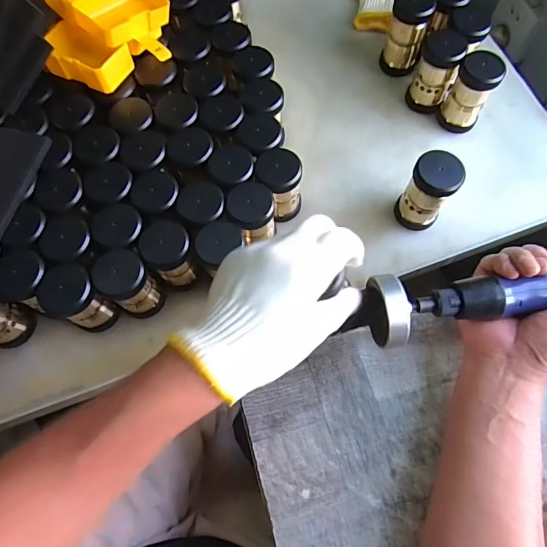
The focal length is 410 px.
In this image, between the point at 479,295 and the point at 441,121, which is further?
the point at 441,121

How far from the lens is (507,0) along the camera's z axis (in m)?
0.630

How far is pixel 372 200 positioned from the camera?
45.7cm

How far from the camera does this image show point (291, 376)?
0.397m

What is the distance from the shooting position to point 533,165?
0.474 m

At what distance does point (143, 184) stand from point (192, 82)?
0.421 ft

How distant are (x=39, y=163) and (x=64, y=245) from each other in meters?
0.094

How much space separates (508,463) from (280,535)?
0.195 metres

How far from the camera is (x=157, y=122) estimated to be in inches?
16.47

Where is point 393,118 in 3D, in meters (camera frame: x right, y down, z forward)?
(0.148, -0.190, 0.497)

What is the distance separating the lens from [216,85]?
0.429 metres

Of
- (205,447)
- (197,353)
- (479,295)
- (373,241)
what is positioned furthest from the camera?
(205,447)

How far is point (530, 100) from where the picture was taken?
50.0 centimetres

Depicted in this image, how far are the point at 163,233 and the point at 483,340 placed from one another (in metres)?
0.296

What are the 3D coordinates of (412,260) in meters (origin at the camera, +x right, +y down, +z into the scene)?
(0.150, -0.014, 0.437)

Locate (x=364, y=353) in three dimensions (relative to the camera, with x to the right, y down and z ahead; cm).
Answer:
(9.0, 7.8, 40.0)

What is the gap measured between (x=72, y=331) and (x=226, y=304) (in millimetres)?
218

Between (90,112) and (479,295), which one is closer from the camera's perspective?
(479,295)

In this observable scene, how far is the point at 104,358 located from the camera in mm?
425

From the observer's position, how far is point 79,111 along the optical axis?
427 millimetres

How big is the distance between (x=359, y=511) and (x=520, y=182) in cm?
39.7

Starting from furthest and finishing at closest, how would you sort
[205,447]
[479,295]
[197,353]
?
[205,447] → [479,295] → [197,353]

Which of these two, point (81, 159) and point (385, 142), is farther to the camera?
point (385, 142)
